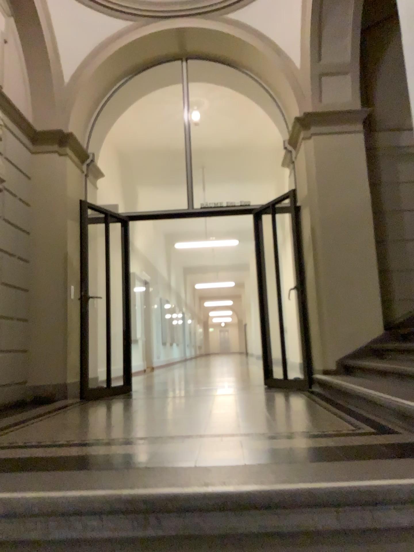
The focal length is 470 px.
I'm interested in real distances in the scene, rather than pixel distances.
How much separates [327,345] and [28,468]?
140 inches

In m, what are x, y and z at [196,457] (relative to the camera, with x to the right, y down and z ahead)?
(-0.05, 0.78, 1.99)

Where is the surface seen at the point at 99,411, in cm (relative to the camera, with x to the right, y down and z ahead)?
(-84, 106, 360)

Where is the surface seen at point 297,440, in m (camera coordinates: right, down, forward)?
(0.44, 0.80, 2.26)

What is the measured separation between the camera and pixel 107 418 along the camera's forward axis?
3.22m

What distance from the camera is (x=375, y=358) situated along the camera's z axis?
171 inches

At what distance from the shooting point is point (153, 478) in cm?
169

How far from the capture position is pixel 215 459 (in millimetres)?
1936

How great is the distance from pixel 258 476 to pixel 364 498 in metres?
0.35

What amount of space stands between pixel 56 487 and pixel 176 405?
2.14 m

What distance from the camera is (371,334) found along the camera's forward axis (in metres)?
4.86

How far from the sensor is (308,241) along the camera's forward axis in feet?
16.4

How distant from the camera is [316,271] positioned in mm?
4973

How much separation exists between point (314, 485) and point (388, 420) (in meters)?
1.12

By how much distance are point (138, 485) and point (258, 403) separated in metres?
2.19

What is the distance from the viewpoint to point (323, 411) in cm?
306

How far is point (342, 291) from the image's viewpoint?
4934 millimetres
